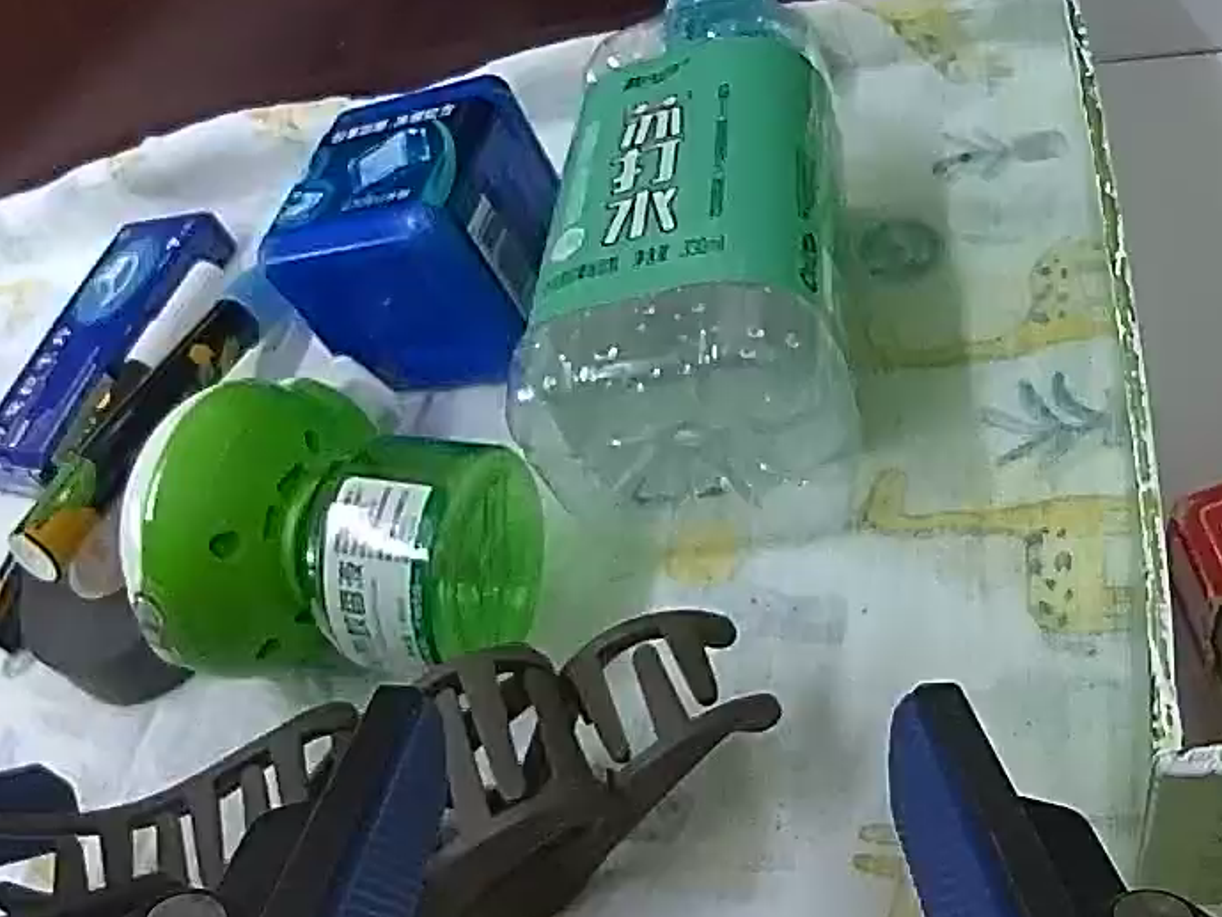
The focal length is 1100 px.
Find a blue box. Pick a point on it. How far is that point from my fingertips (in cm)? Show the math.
Where the fingertips would meet: at (679, 728), depth ≈ 12.9 cm
Blue box: at (407, 243), depth ≈ 22.3 cm
Forward = object depth − fingertip depth = 22.3 − 12.9 = 9.4 cm
Right of the fingertips ≈ -5.7 cm
Down from the fingertips ≈ -7.5 cm
Total distance = √(forward² + right² + down²) = √(9.4² + (-5.7)² + (-7.5)²) = 13.3 cm
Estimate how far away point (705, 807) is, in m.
0.18
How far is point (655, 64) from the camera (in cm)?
22.3
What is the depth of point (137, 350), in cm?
30.6
